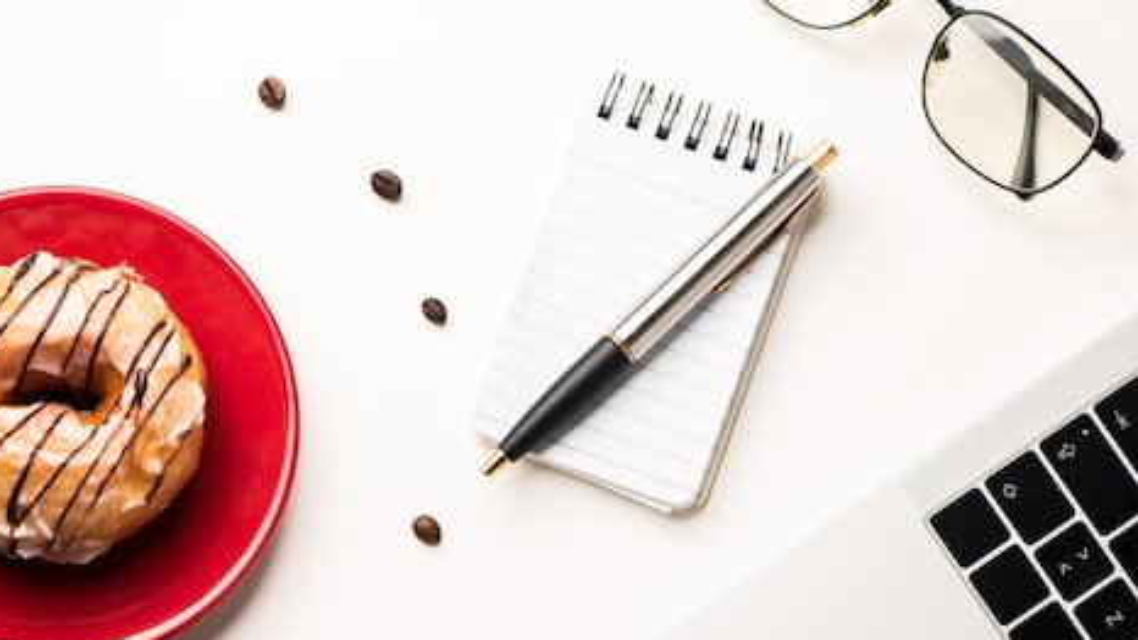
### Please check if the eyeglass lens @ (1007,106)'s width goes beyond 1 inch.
Yes.

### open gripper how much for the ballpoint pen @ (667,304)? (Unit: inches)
Approx. 0.4 inches.

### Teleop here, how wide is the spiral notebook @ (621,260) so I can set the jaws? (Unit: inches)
Approx. 2.7 inches.

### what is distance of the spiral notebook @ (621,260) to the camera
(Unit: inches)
Approx. 23.1 inches.

